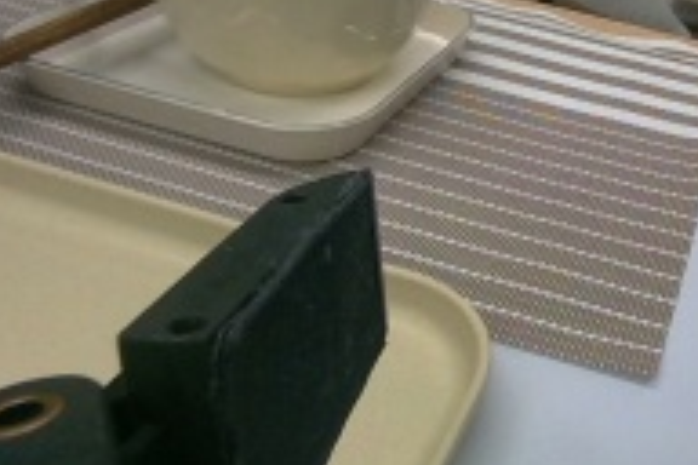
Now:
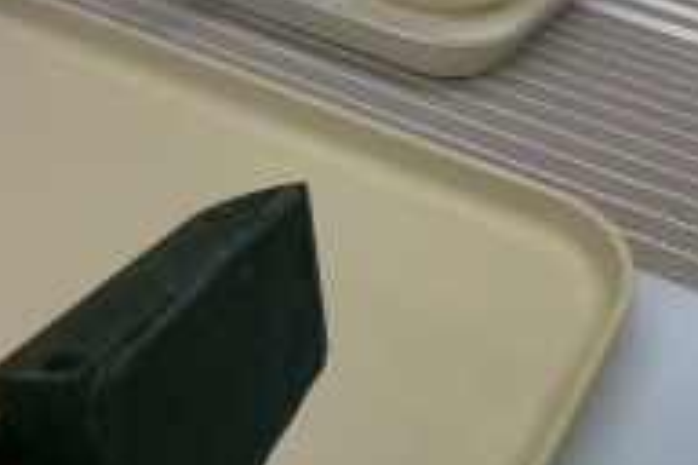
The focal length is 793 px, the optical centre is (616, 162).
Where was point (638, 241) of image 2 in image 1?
[498, 315]
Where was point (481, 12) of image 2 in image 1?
[342, 92]
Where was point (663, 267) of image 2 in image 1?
[524, 339]
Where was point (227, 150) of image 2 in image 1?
[56, 259]
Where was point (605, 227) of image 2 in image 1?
[460, 303]
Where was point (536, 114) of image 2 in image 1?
[398, 192]
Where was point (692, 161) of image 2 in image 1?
[558, 227]
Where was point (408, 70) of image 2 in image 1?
[264, 158]
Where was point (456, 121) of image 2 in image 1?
hidden
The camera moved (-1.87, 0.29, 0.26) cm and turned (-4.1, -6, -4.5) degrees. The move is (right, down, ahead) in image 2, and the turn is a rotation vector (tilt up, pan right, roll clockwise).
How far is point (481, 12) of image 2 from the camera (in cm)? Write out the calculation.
In image 1: (342, 92)
Lens distortion: small
With the camera's turn undone = (342, 92) rotated by (4.1, 6, 4.5) degrees = (438, 20)
Parallax in x = 438 - 481 = -43 px
Pixels from centre = 438 - 616 = -178 px
Depth = (focal length * move right - pixels from centre * move ahead) / parallax = (793 * (-1.87) - (-178) * 0.26) / (-43) = (-1482.91 - (-46.28)) / (-43) = -1436.63 / (-43) = 33.4 cm
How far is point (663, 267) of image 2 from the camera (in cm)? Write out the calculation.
In image 1: (524, 339)
Lens distortion: small
With the camera's turn undone = (524, 339) rotated by (4.1, 6, 4.5) degrees = (597, 275)
Parallax in x = 597 - 663 = -66 px
Pixels from centre = 597 - 616 = -19 px
Depth = (focal length * move right - pixels from centre * move ahead) / parallax = (793 * (-1.87) - (-19) * 0.26) / (-66) = (-1482.91 - (-4.94)) / (-66) = -1477.97 / (-66) = 22.4 cm
